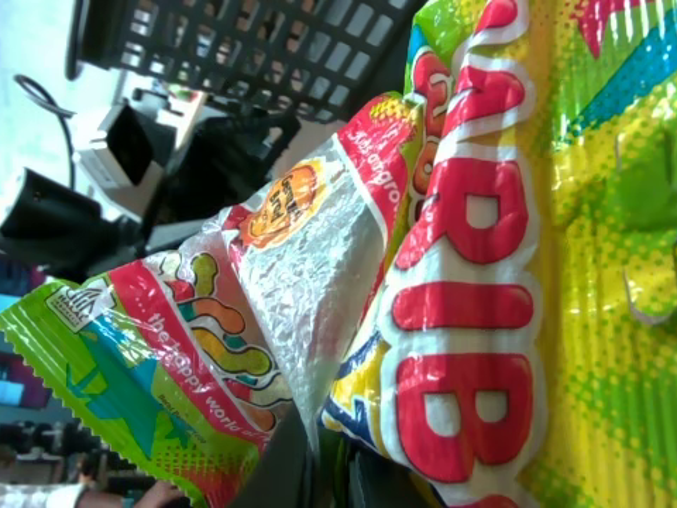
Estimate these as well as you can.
Quick sanity check: the point at (284, 449) more than 4.1 cm out from the camera?
1. Yes 2. No
Answer:
1
Quick sanity check: the point at (454, 194) more than 3 cm out from the camera?
1. Yes 2. No
Answer:
1
Quick sanity check: the point at (250, 456) more than 4.9 cm out from the camera?
1. No 2. Yes
Answer:
2
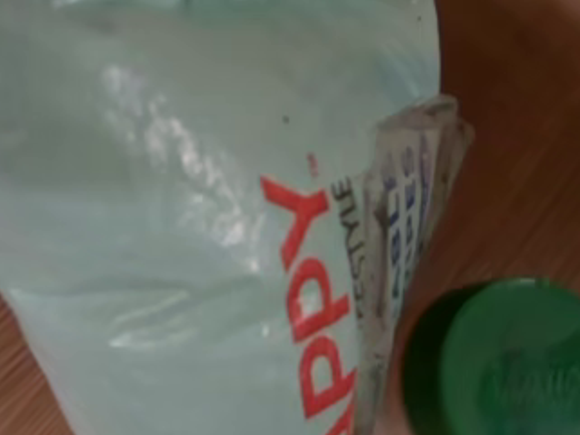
Quick sanity check: the point at (505, 166) more than 15 cm out from the camera?
1. Yes 2. No
Answer:
1
Quick sanity check: the point at (532, 190) more than 16 cm out from the camera?
1. No 2. Yes
Answer:
2
Quick sanity check: the point at (542, 132) more than 18 cm out from the camera?
1. Yes 2. No
Answer:
1
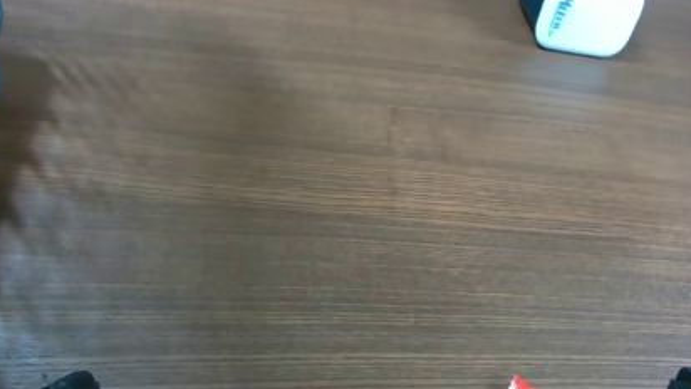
Quick sanity check: the point at (61, 292) more than 10 cm out from the camera?
1. Yes 2. No
Answer:
1
Quick sanity check: the point at (401, 148) more than 20 cm out from the camera?
1. Yes 2. No
Answer:
1
Quick sanity check: the point at (108, 156) more than 20 cm out from the camera?
1. Yes 2. No
Answer:
1
